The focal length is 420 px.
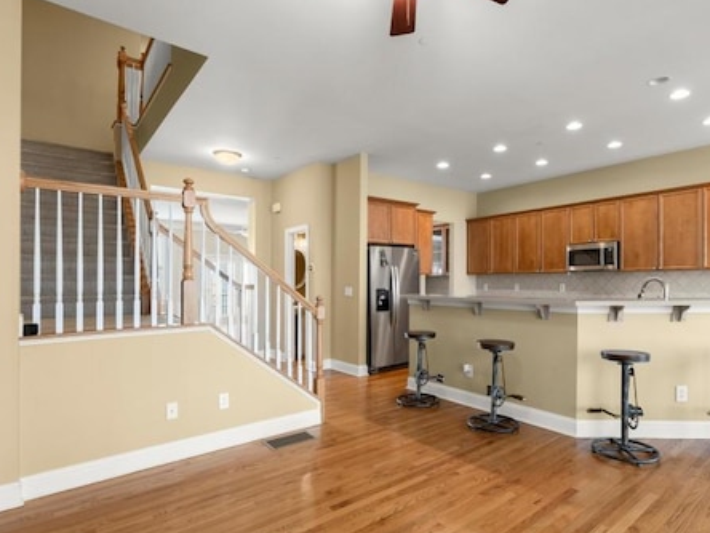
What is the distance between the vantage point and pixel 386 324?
19.1 feet

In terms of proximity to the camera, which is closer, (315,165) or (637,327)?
(637,327)

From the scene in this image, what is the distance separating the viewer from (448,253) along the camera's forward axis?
771 cm

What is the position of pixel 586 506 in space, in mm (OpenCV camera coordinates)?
(1307, 1351, 2176)

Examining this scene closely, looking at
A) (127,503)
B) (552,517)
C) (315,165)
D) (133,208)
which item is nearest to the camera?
(552,517)

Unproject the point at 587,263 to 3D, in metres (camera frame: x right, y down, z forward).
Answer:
(3.41, -0.05, 5.73)

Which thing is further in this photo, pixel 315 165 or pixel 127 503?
pixel 315 165

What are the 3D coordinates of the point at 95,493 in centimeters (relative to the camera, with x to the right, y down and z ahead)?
(-153, 137, 271)

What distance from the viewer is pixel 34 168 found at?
522 centimetres

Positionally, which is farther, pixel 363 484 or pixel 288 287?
pixel 288 287

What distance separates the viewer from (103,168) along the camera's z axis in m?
5.91

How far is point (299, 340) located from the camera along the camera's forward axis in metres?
3.83

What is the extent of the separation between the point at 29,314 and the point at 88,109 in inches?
169

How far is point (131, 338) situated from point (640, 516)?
3.25 meters

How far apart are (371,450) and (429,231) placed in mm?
4613

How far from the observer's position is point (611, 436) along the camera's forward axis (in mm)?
3110

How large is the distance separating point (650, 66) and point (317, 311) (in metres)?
3.39

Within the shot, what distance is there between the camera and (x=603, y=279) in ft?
19.4

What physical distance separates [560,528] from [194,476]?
2260mm

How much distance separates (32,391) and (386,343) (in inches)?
154

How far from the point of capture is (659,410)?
3.09 m

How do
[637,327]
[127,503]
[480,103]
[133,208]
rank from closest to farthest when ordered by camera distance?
[127,503], [637,327], [480,103], [133,208]

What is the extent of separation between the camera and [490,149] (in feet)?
17.5
